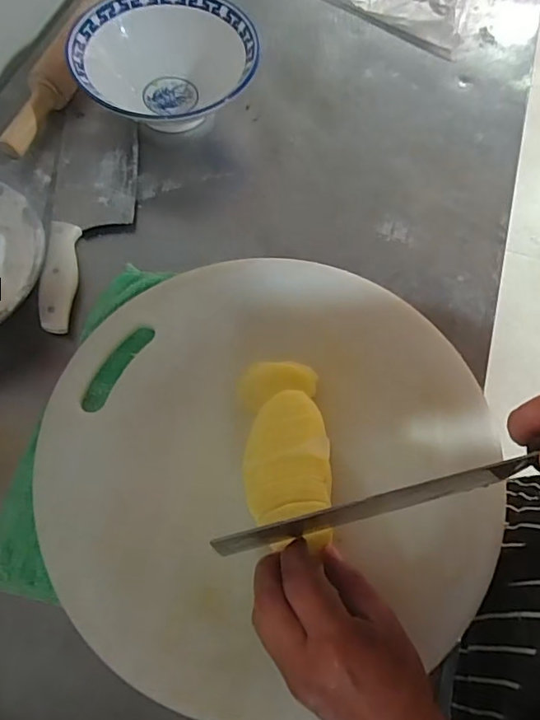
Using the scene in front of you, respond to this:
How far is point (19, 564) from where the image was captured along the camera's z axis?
38.2 centimetres

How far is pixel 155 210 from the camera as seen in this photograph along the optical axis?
532 millimetres

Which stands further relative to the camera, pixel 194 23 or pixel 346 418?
pixel 194 23

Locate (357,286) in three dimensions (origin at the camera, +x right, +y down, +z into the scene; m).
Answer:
(0.084, -0.071, 0.483)

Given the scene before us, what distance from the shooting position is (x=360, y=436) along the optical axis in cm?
41.6

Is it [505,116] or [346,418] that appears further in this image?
[505,116]

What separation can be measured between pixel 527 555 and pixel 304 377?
21.9 cm

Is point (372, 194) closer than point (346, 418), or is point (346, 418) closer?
point (346, 418)

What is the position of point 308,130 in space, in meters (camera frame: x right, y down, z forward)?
(0.045, -0.268, 0.589)

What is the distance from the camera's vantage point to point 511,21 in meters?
0.67

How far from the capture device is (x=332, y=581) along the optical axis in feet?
1.15

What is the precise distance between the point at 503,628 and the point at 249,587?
198 millimetres

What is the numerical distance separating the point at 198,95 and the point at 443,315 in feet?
1.22

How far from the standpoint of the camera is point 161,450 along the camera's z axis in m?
0.41

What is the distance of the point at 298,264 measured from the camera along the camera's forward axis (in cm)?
48.8

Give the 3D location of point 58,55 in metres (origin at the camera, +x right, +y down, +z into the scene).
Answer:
(-0.231, -0.331, 0.549)

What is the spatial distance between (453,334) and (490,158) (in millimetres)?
248

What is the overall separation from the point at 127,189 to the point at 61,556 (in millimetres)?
363

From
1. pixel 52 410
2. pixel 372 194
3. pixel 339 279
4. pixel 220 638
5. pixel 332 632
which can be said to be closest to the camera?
pixel 332 632

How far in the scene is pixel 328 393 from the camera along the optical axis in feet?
1.41

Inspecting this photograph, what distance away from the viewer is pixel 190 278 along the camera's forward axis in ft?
1.56

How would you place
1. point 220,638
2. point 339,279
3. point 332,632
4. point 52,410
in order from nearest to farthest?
point 332,632
point 220,638
point 52,410
point 339,279

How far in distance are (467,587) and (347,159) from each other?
449mm
